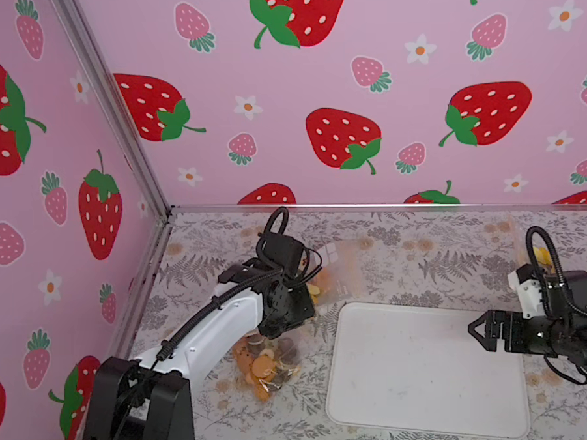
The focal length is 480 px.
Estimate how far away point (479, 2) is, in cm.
88.8
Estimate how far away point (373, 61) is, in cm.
97.5
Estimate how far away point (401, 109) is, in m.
1.07
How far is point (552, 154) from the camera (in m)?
1.16
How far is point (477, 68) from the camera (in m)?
0.98
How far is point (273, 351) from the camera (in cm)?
93.6
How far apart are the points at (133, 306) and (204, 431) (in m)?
0.39
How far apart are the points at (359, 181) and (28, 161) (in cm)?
68.9
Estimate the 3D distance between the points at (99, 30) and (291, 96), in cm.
38.3
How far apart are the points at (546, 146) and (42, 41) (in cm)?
104.5
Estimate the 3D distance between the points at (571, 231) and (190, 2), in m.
0.99
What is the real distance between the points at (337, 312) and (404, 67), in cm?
53.3
